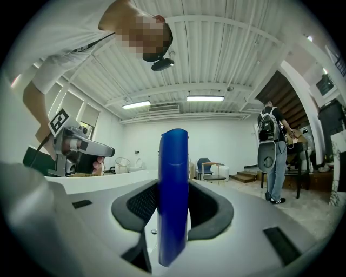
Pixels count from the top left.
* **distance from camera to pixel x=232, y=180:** 2.22 metres
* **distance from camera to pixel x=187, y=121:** 3.60 metres
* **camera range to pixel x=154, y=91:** 2.26 metres
